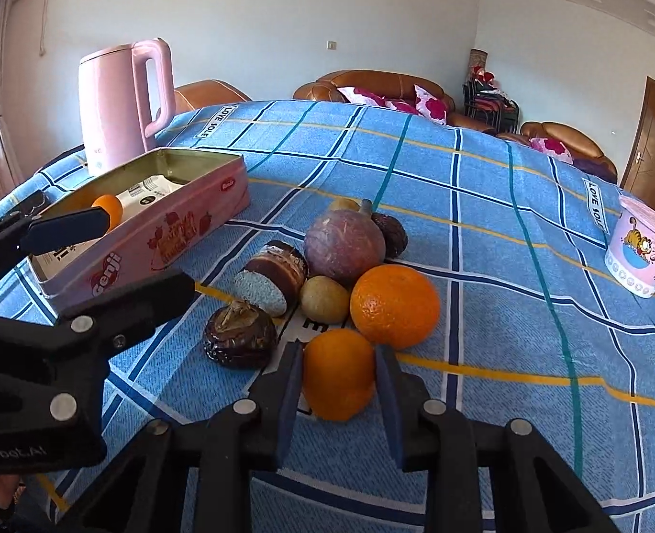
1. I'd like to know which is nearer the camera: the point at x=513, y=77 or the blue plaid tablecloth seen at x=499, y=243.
the blue plaid tablecloth seen at x=499, y=243
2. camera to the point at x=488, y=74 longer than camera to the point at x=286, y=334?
yes
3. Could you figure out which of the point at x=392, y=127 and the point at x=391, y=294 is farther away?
the point at x=392, y=127
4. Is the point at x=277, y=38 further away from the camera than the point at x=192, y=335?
yes
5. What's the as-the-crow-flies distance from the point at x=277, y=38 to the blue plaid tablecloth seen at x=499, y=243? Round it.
2.61 m
